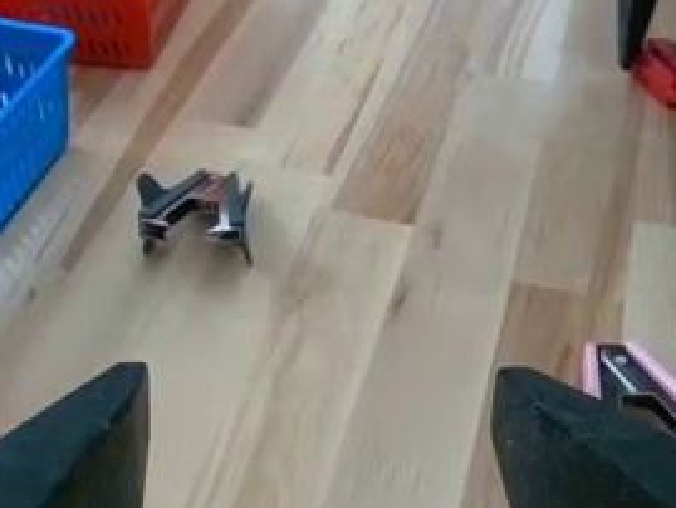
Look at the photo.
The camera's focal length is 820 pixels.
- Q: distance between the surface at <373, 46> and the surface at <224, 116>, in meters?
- About 0.097 m.
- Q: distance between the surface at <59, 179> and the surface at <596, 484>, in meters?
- About 0.346 m.
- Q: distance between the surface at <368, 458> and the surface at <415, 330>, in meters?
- About 0.060 m.
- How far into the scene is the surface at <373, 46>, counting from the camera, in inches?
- Roughly 18.0 in.
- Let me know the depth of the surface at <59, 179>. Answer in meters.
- Approximately 0.384 m.
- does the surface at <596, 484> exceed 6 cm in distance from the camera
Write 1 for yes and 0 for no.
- 1
